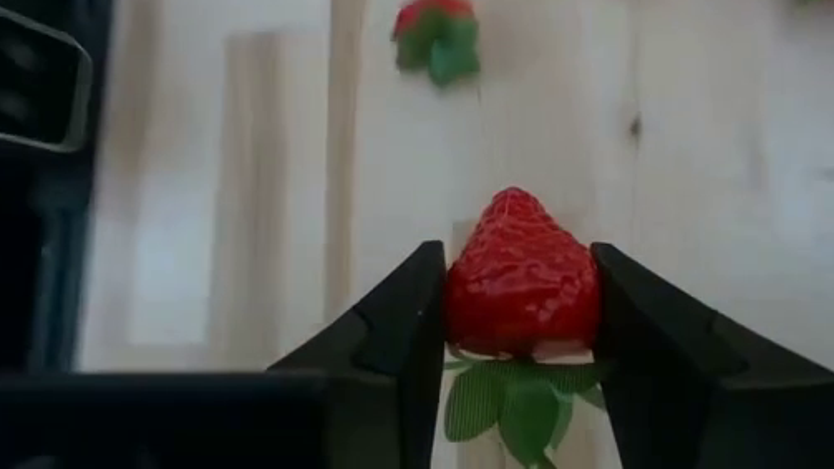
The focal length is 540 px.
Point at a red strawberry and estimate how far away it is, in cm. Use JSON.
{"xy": [523, 297], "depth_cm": 8.8}
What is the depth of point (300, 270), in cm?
17.6
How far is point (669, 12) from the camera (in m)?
0.162
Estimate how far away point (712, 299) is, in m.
0.145
